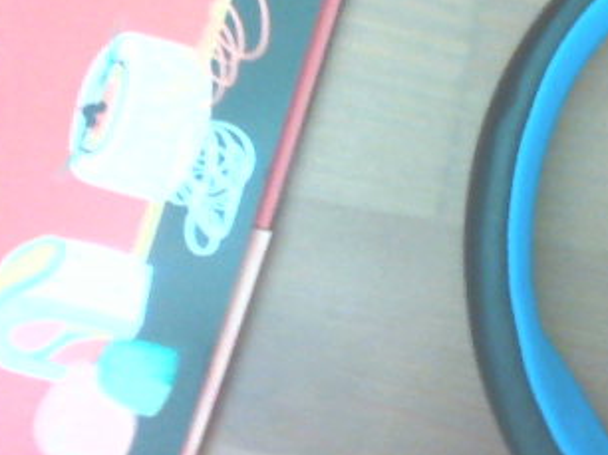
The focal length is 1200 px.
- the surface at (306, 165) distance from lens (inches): 8.7
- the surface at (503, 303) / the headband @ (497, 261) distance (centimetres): 0.7
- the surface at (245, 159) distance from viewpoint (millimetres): 214
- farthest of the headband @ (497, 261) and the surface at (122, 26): surface at (122, 26)
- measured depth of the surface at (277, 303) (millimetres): 220
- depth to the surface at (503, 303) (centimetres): 18.7
